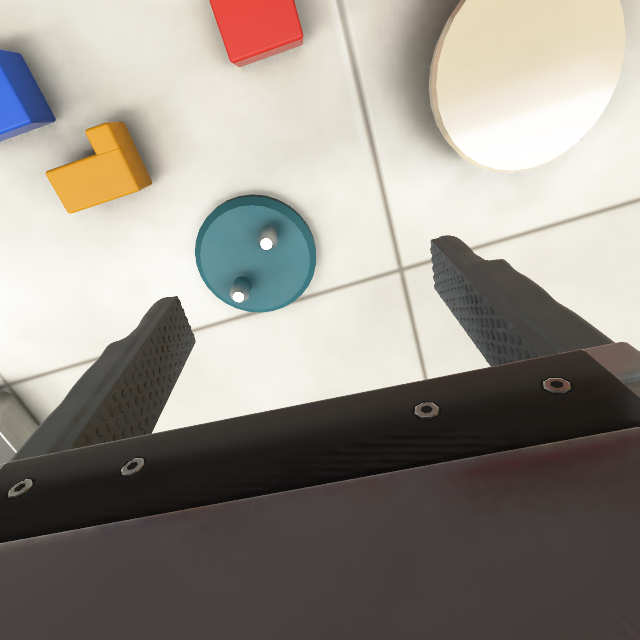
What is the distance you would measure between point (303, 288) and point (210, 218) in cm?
8.4

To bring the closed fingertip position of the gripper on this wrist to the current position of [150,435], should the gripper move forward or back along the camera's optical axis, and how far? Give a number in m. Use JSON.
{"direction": "back", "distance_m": 0.107}

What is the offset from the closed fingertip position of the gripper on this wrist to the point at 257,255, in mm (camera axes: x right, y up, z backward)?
(-40, 35, -122)

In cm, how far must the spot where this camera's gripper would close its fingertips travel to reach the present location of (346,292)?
15.4

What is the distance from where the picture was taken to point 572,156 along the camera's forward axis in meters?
0.30

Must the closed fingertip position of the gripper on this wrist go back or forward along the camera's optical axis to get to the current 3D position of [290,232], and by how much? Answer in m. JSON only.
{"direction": "forward", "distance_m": 0.115}

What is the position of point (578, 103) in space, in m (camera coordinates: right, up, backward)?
(0.152, 0.127, -0.246)

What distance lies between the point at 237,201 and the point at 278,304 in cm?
8.2

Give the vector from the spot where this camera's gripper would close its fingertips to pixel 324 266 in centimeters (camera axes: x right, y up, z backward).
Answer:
(0.9, 3.0, -14.1)

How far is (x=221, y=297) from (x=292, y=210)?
8.6 cm

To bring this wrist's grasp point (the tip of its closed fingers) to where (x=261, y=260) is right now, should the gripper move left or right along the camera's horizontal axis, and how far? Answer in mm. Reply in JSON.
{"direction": "left", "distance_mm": 37}

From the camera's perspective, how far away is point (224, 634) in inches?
1.73

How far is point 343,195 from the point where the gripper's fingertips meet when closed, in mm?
142

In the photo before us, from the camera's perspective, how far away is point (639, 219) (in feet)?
1.04

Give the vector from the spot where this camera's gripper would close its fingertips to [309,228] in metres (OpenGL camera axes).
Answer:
(-0.002, 0.056, -0.127)

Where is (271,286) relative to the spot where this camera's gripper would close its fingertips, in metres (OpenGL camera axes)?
(-0.031, 0.013, -0.133)

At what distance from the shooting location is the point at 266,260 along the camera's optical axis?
0.31m

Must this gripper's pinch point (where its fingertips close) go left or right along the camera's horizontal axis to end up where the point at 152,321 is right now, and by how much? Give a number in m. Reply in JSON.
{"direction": "left", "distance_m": 0.059}

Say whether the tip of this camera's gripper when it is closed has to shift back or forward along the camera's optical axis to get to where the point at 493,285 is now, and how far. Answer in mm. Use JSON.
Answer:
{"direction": "back", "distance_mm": 61}

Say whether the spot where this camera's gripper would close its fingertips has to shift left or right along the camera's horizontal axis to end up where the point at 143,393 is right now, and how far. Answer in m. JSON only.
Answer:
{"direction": "left", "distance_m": 0.053}
